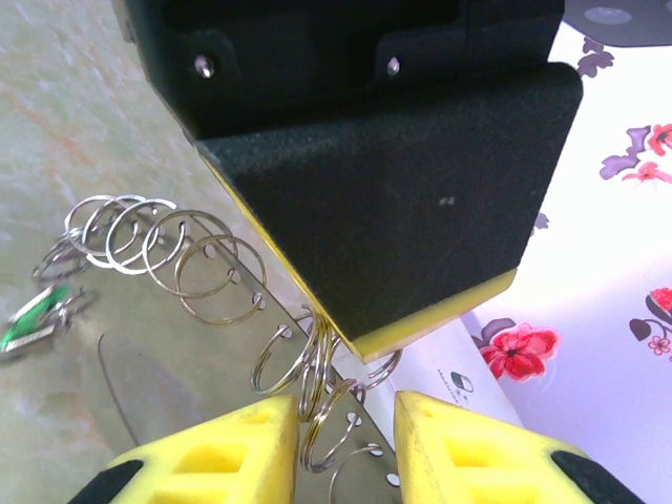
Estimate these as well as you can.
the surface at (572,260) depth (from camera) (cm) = 52.2
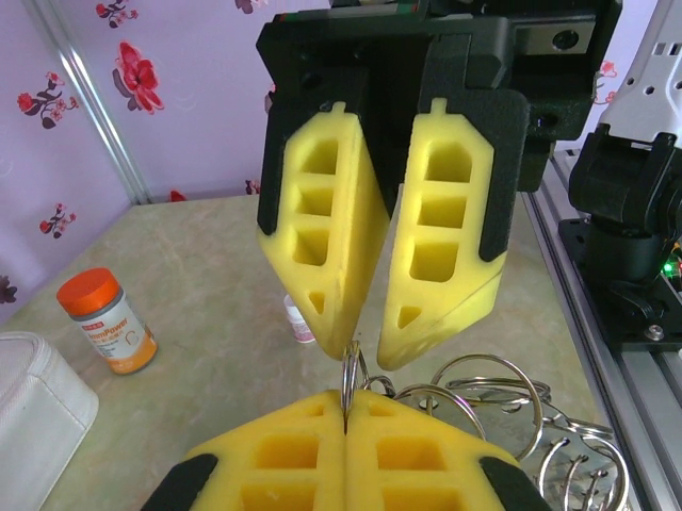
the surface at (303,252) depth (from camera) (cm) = 11.7
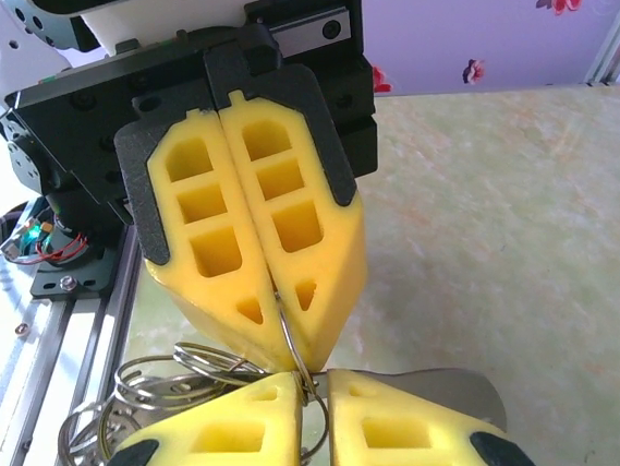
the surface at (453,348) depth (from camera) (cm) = 35.1
